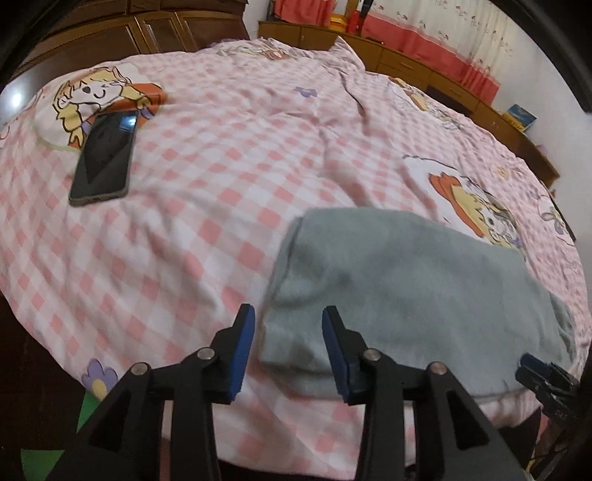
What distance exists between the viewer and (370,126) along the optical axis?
0.359m

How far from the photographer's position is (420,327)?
0.151 m

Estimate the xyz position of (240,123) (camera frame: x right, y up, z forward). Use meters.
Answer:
(-0.065, 0.184, 0.280)

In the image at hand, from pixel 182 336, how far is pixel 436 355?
0.200 meters

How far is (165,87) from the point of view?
0.941 ft

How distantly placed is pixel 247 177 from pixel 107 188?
15.5 centimetres

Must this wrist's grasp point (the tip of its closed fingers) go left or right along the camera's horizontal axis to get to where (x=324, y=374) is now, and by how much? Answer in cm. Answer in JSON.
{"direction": "right", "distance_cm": 2.7}

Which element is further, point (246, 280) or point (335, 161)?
point (335, 161)

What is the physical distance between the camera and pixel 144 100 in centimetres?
23.7

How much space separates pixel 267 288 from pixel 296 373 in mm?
64

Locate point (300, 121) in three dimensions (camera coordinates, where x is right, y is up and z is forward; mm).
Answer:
(24, 223, 339)

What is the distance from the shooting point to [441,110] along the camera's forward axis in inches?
23.96

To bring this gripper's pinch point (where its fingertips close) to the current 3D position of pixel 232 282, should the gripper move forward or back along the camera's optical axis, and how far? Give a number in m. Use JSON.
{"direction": "forward", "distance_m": 0.025}

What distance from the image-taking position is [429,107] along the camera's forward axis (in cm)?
57.3

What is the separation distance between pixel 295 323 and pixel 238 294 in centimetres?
4.5

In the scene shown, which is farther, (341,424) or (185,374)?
(341,424)

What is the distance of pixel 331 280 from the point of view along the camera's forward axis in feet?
0.509

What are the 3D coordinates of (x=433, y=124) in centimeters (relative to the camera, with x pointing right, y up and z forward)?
(41.7, 36.6, 46.5)

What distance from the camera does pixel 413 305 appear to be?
0.513 ft

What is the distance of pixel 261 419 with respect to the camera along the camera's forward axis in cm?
12.5

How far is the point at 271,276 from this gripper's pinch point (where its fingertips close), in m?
0.036

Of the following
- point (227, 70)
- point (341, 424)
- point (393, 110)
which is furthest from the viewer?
point (393, 110)

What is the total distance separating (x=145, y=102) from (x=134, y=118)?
0.048 m

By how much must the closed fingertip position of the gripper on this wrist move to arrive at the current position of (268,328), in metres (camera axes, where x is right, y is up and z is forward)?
(-0.012, -0.016, 0.016)

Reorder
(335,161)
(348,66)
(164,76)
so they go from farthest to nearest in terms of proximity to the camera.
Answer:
(348,66) → (164,76) → (335,161)

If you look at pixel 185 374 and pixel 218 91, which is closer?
pixel 185 374

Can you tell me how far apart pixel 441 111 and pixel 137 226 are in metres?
0.999
